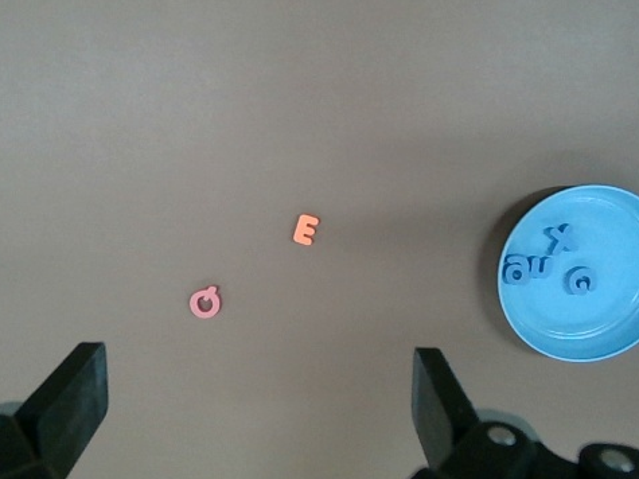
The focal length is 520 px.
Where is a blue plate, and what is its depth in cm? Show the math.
Location: (589, 260)
Edge pixels: (587, 186), (587, 361)
Size in pixels = 361 − 186 = 175 px
True size ≈ 19.6 cm
Distance = focal length × true size / size in pixels = 520 × 19.6 / 175 = 58.2 cm
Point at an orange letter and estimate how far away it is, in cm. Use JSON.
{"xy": [306, 229], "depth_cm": 56.9}
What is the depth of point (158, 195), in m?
0.570
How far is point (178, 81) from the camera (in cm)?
55.5
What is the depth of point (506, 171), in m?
0.573
